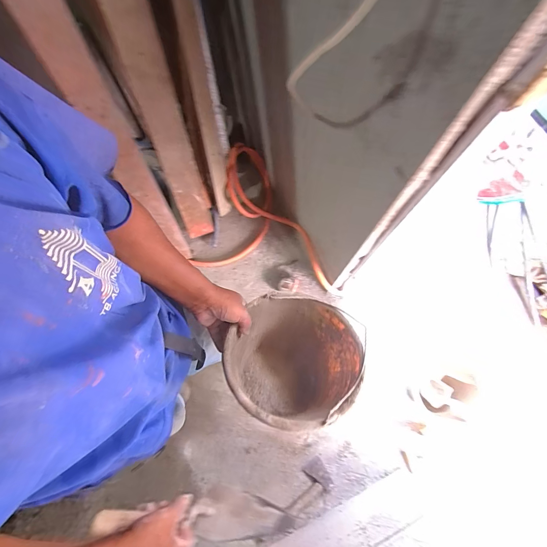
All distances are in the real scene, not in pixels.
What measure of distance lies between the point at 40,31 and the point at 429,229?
133.2cm

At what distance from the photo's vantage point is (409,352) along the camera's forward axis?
1.349 metres

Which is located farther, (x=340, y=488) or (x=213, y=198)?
(x=213, y=198)

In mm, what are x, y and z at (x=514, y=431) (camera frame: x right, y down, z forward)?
(838, 549, 1118)

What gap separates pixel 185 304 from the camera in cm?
52.1

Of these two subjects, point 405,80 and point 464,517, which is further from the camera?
point 464,517

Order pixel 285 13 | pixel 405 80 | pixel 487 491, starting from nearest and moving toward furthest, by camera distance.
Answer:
1. pixel 405 80
2. pixel 285 13
3. pixel 487 491

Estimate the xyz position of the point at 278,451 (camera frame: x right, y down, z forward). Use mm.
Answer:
(18, 655, 1186)

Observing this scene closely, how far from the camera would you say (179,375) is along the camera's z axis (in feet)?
1.678

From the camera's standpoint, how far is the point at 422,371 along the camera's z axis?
1321 millimetres

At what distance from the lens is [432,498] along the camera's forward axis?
1073mm

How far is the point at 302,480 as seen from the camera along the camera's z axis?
115.5 centimetres

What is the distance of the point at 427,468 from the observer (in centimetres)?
114.3

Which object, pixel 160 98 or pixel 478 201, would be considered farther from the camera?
pixel 478 201

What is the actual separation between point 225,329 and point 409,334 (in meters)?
1.017

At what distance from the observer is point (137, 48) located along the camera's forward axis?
803mm

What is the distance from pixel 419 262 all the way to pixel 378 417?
650 mm

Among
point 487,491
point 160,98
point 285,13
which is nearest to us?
point 285,13

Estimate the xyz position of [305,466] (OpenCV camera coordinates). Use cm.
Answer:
(11.7, 70.3, 116.9)

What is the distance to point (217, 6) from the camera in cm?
110.4

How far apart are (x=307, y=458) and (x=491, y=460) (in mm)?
625

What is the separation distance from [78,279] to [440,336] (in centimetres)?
141.0

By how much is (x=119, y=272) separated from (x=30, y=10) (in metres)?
0.708
